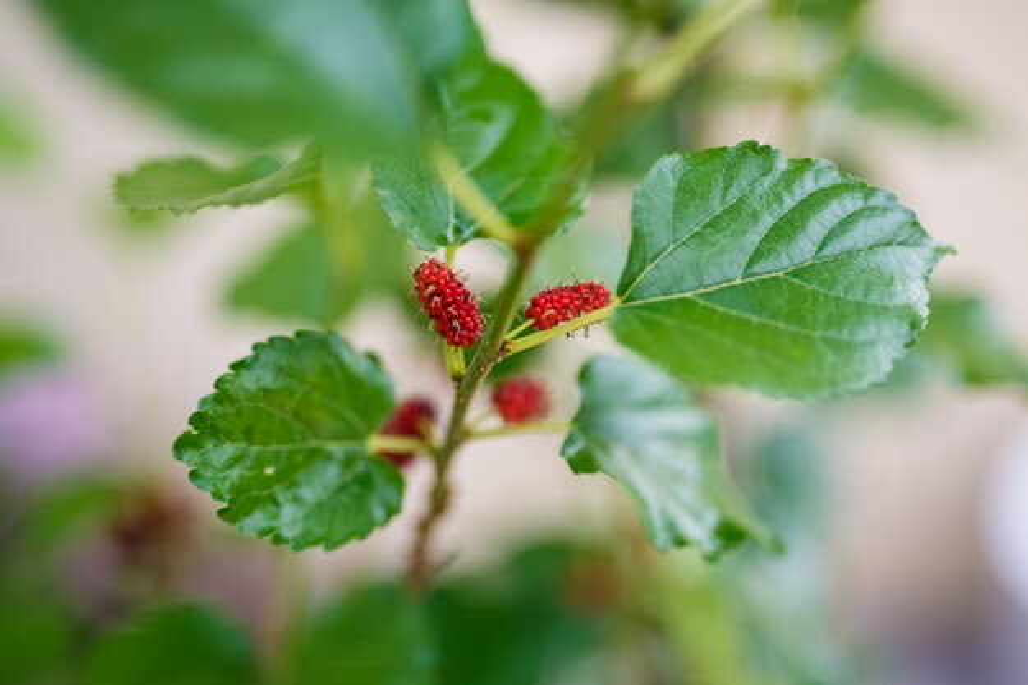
Estimate the distance from the camera to the green leaf at (772, 273). Measure in cm. Number only.
Answer:
29.6
Can you tell how far the unripe mulberry at (447, 303) is from the camera in cm? Number only.
Answer:
29.1
Distance of the point at (135, 2) from the lens in cm? Number only.
Answer:
22.5
Is the point at (368, 393) at a shallower depth than the point at (367, 94)? Write 1 for yes and 0 for no.
Answer:
0
How far back from the lens is the point at (350, 472) in cm? Number only.
Answer:
32.1
